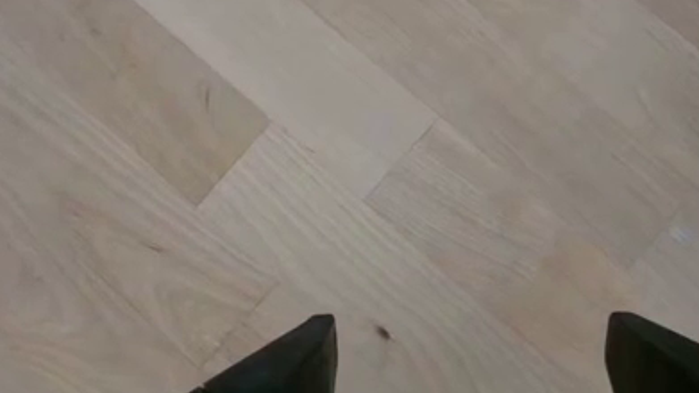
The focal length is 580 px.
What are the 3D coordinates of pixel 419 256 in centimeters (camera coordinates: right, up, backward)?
(2.9, -2.4, -23.3)

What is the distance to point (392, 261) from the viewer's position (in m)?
0.234

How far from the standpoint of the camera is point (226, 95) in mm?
255

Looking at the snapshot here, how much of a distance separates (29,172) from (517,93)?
0.679 feet

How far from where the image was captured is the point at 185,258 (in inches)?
9.64

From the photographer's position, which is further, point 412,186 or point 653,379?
point 412,186

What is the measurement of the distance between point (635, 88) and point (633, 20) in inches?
1.18

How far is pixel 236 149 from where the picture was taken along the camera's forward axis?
250 mm

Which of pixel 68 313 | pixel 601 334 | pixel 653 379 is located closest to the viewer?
pixel 653 379

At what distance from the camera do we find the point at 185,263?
0.802ft

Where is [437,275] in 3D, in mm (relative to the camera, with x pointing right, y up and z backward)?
(36, -32, -231)

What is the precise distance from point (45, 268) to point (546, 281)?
0.205 m

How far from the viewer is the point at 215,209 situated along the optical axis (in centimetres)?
24.7

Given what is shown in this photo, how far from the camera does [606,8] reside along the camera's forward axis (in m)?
0.242

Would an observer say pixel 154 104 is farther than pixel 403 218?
Yes

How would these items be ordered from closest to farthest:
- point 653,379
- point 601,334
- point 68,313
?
point 653,379, point 601,334, point 68,313

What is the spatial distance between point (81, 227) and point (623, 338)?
0.223 m

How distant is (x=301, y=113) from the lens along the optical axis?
0.250 meters

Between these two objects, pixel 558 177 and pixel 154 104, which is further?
pixel 154 104

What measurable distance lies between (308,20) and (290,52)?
16 mm

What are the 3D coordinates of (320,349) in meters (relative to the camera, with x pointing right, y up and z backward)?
(-0.004, -0.024, -0.091)

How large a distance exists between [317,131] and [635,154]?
13.2 cm

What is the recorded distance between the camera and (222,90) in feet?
0.839
